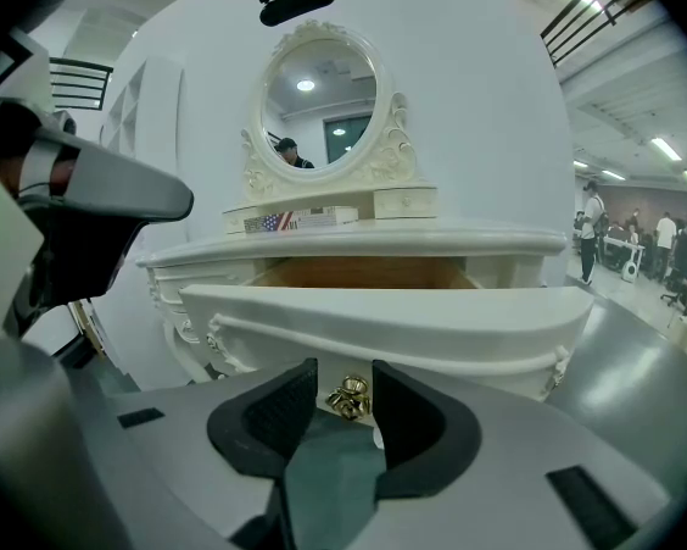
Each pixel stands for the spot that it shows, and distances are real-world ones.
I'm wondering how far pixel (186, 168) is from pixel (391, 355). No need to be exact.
121 cm

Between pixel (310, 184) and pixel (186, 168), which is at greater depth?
pixel (186, 168)

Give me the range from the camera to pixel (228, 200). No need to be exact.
71 cm

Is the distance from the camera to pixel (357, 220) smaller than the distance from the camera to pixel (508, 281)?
no

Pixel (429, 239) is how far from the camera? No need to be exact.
18 cm

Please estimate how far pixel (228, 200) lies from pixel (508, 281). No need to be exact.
97 cm

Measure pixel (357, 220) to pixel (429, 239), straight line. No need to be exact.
31 cm

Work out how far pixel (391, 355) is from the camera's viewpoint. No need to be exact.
10 cm

